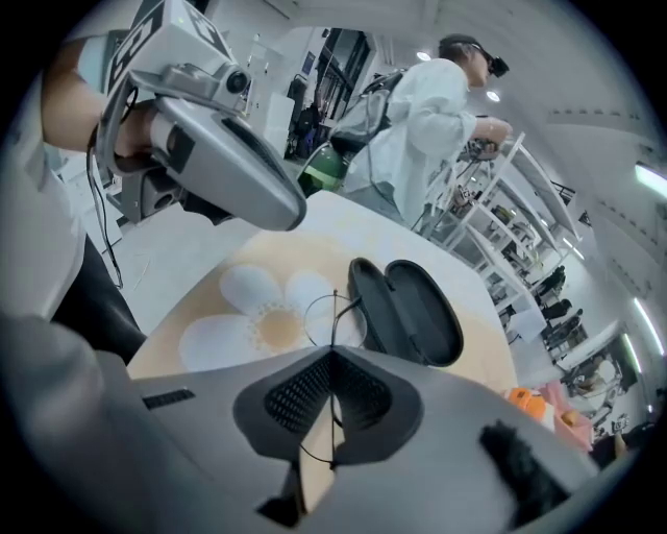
What depth would a depth sensor at the camera report for the spot at (260, 287)? No need to be exact.
about 18 centimeters
The spot at (222, 319) vs the spot at (287, 125), which is nearer the lens?
the spot at (222, 319)
Give the depth of the spot at (279, 211) relative to the camera. No need to be exact.
about 9 centimeters
Tell me the distance from the viewpoint to the spot at (356, 272). No need to be exact.
about 21 centimeters
closer to camera: the spot at (366, 288) or the spot at (417, 263)?
the spot at (366, 288)
